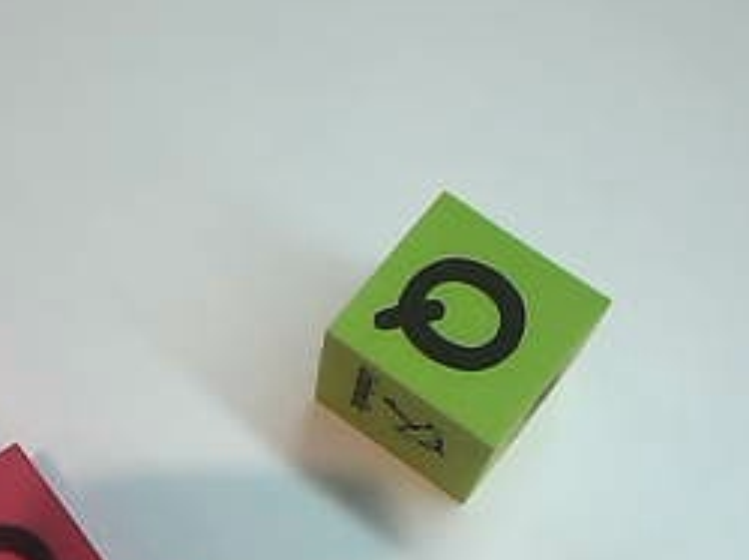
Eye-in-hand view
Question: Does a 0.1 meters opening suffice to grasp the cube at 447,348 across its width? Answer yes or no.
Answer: Yes

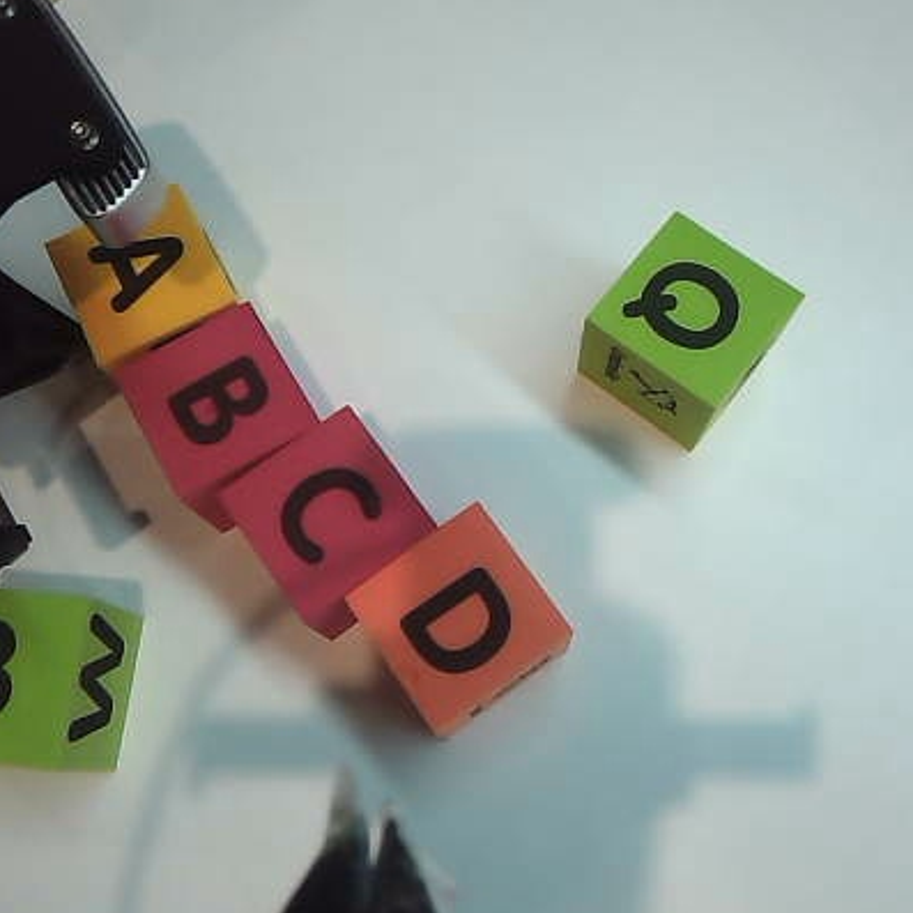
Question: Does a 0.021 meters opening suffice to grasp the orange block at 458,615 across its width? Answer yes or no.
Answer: No

